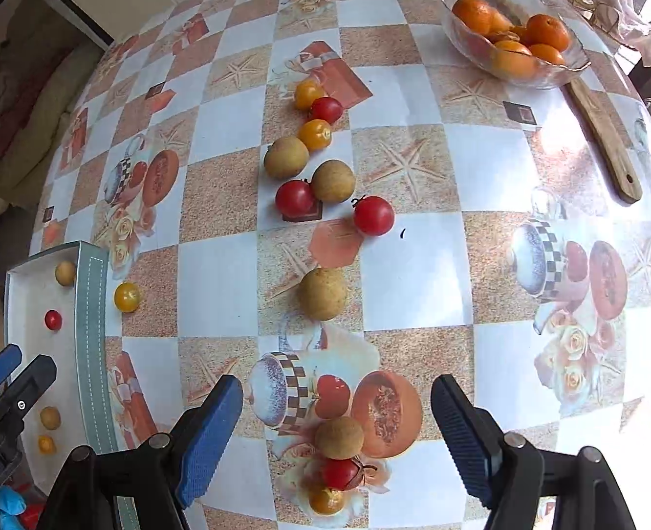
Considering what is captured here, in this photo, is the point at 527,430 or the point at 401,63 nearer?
the point at 527,430

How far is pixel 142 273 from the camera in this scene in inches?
8.07

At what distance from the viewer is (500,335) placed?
0.15 m

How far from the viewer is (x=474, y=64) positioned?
184 millimetres

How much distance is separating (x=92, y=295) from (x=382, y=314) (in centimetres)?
22.8

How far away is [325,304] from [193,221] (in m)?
0.12

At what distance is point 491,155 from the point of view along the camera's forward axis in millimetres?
168

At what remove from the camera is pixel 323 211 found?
7.17 inches

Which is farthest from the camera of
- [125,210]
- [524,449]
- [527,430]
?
[125,210]

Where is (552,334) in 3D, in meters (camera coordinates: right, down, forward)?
(0.135, 0.037, 0.139)

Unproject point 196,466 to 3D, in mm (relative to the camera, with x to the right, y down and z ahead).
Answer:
(-36, 52, 62)

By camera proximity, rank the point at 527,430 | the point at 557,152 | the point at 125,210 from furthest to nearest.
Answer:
the point at 125,210 → the point at 557,152 → the point at 527,430

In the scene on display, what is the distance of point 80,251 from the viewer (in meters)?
0.18

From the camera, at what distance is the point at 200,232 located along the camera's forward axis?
198mm

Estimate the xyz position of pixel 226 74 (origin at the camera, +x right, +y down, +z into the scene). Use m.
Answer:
(-0.093, -0.181, 0.230)

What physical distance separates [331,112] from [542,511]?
1.016 feet

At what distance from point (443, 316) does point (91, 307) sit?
10.30 inches

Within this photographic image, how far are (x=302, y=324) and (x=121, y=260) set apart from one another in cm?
17.0

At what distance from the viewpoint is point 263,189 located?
194 millimetres

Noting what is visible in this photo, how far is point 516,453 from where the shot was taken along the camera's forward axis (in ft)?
0.18

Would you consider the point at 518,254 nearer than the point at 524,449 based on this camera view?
No

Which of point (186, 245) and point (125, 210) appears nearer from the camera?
point (186, 245)

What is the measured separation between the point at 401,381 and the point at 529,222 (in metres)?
0.13
